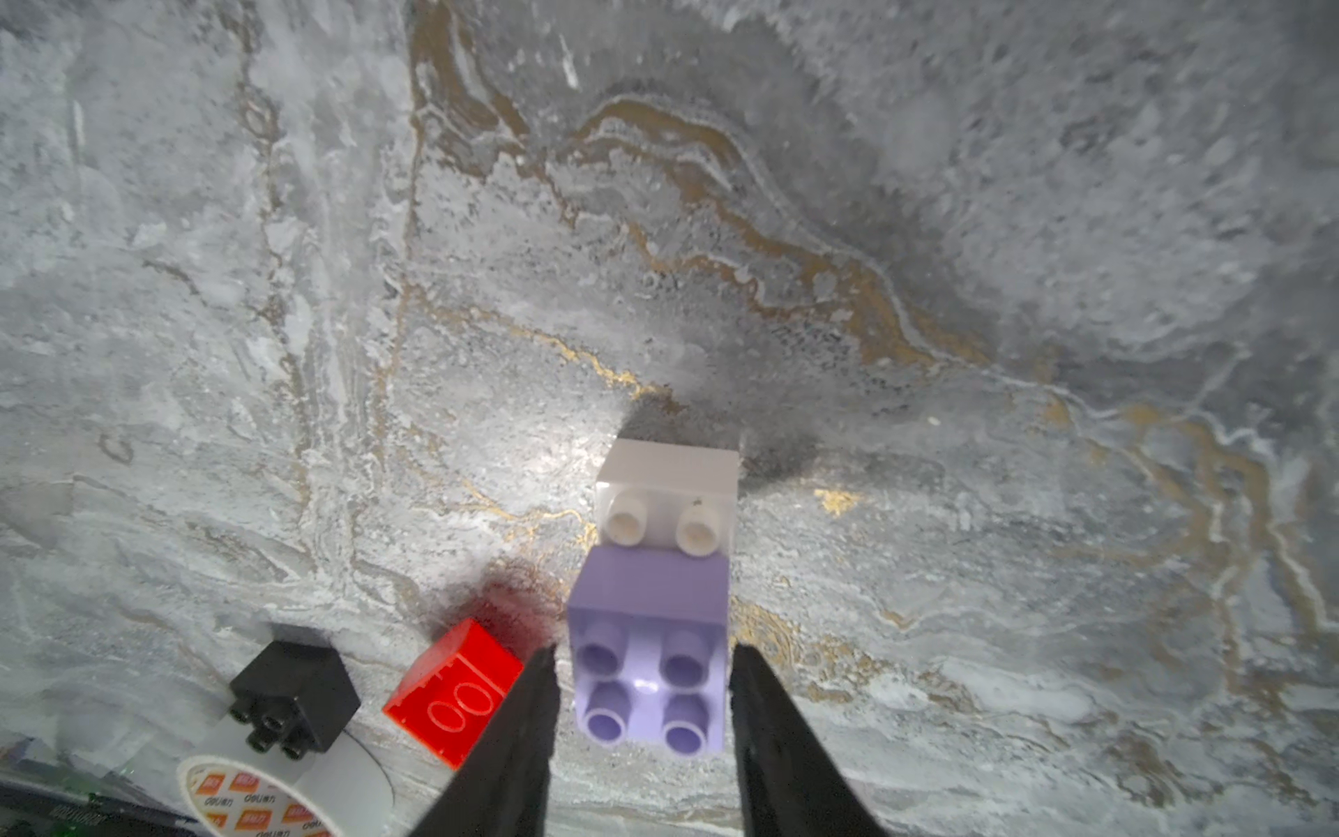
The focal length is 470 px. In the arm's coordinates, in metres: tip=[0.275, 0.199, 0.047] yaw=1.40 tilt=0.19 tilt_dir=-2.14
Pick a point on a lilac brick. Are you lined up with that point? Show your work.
Lilac brick: pixel (644, 688)
Going straight down, the gripper lands at: (652, 676)
Offset right in the image ≈ -0.001 m
Offset up in the image ≈ 0.004 m
Image right, in the arm's axes = (cos(yaw), sin(yaw)) = (cos(1.40), sin(1.40)) = (0.170, 0.985)
Image up, in the arm's axes = (-sin(yaw), cos(yaw)) = (-0.985, 0.170)
Move = offset right × image right + offset up × image up = -0.001 × (0.170, 0.985) + 0.004 × (-0.985, 0.170) = (-0.004, 0.000) m
Target = tip + move = (0.275, 0.199) + (-0.004, 0.000) = (0.271, 0.199) m
Length of the move = √((-0.004)² + 0.000²) = 0.004 m
Lined up (within 0.02 m)? 0.004 < 0.02, so yes
